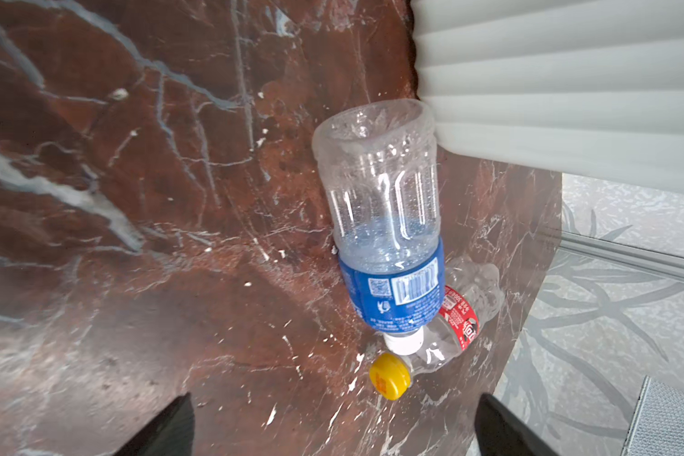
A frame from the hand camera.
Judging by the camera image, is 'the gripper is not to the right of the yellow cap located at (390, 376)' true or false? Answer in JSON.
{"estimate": "true"}
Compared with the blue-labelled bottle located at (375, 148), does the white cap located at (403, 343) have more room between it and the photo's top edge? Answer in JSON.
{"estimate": "yes"}
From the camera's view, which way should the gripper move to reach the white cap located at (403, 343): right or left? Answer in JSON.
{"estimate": "right"}
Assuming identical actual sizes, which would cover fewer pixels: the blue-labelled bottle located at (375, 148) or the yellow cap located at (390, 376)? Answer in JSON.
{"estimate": "the yellow cap"}
